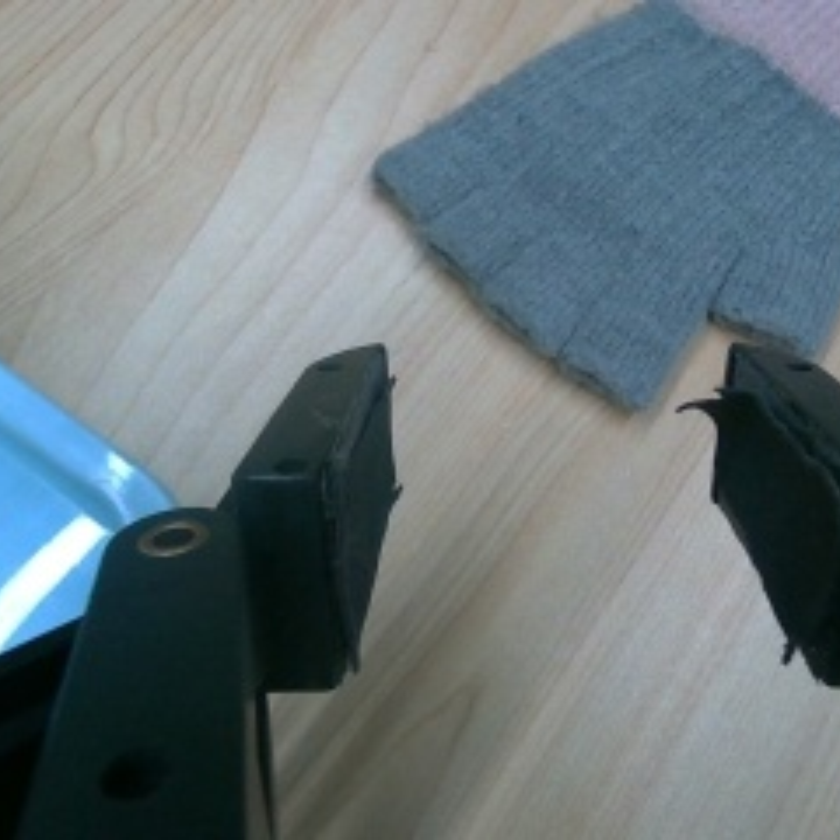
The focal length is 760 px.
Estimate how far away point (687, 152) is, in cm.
20.8
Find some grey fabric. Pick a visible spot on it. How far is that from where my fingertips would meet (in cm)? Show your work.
Where the fingertips would meet: pixel (541, 387), depth ≈ 10.8 cm
Grey fabric: pixel (638, 194), depth ≈ 20.2 cm
Forward = object depth − fingertip depth = 20.2 − 10.8 = 9.4 cm
Right of the fingertips ≈ 3.0 cm
Down from the fingertips ≈ -5.6 cm
Distance = √(forward² + right² + down²) = √(9.4² + 3.0² + (-5.6)²) = 11.3 cm
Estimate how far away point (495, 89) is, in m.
0.209
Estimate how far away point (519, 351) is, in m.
0.186
